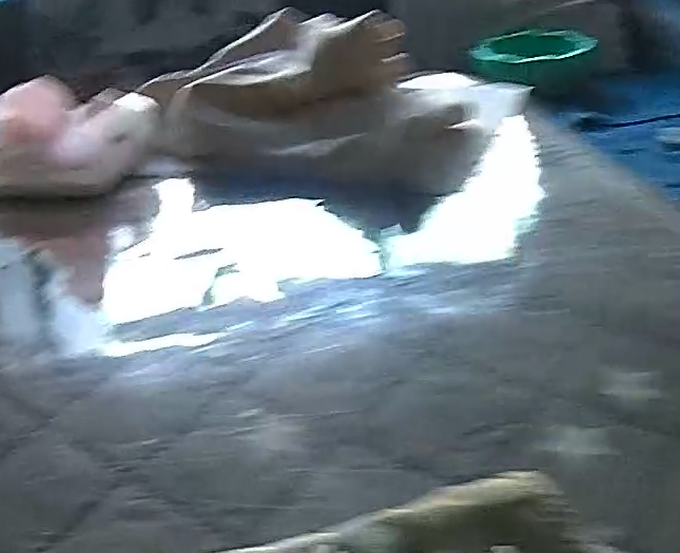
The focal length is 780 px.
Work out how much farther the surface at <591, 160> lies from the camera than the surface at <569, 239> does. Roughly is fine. Approximately 9 centimetres
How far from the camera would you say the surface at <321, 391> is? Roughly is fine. Approximately 28 centimetres
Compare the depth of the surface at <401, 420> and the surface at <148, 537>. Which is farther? The surface at <401, 420>
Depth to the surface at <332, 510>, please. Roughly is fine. Approximately 23 centimetres
